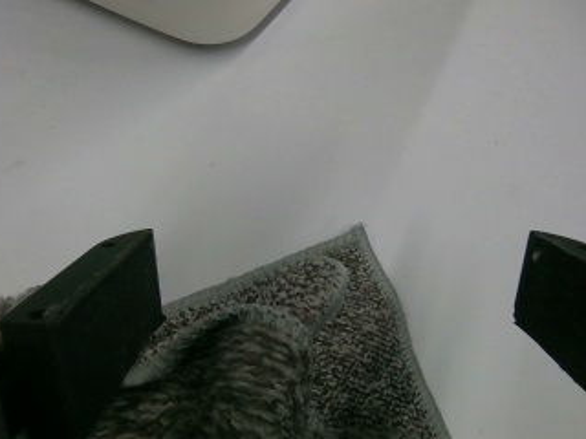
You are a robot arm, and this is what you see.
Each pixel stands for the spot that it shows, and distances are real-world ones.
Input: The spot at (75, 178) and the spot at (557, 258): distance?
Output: 17.5 cm
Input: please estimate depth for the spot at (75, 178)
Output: 17.1 cm
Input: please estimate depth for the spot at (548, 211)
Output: 17.6 cm
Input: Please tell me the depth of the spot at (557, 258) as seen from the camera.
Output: 8.1 cm
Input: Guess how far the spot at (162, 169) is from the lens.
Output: 17.5 cm
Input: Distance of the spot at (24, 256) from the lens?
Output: 15.4 cm
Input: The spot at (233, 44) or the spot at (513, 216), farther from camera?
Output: The spot at (233, 44)
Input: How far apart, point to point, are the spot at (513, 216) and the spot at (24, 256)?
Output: 20.3 cm
